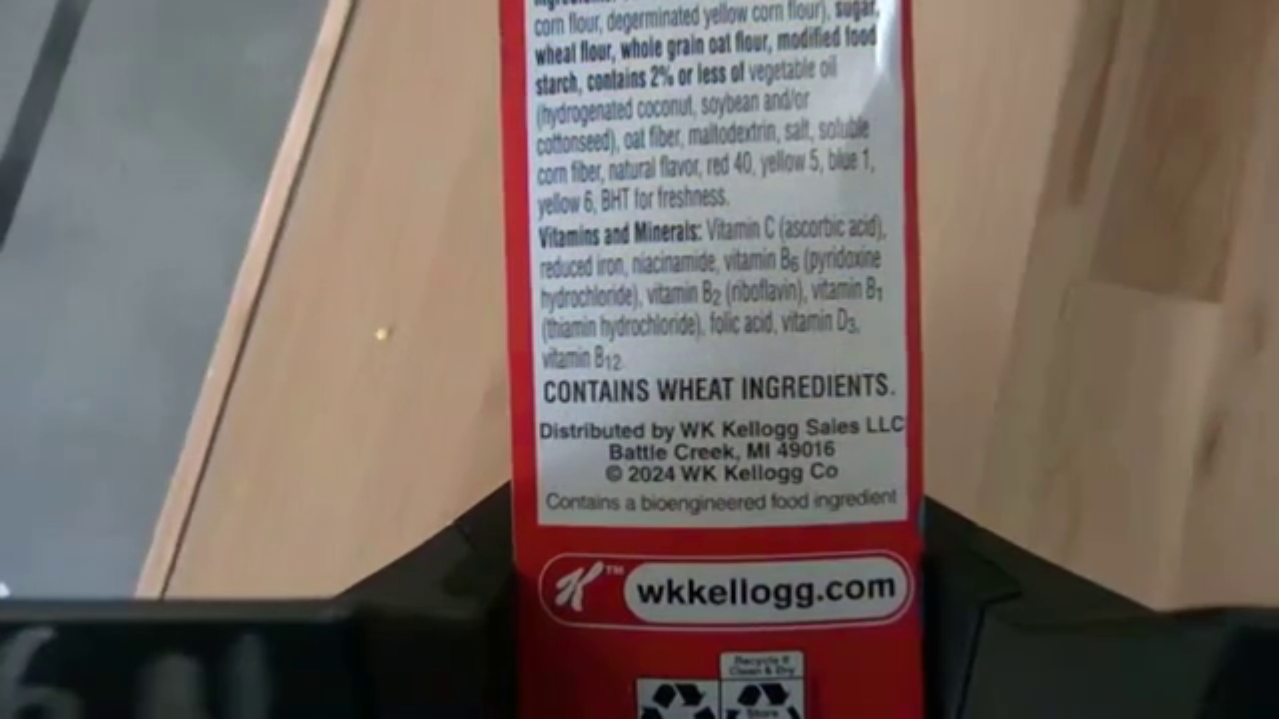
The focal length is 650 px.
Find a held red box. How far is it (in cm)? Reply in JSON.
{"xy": [714, 340], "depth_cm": 6.6}
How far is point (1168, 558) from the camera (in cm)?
18.3
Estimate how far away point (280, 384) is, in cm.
17.5
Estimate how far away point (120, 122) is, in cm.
125.6
